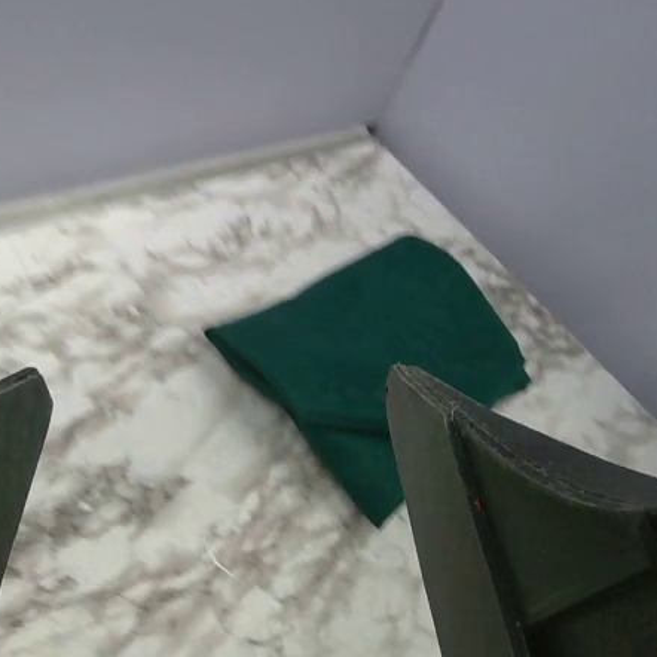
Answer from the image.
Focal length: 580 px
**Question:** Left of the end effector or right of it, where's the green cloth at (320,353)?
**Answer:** To bring the tool in line with the green cloth at (320,353), nudge it right.

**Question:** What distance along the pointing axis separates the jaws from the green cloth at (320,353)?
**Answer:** The gripper's remaining advance to be level with the green cloth at (320,353) is 239 mm.

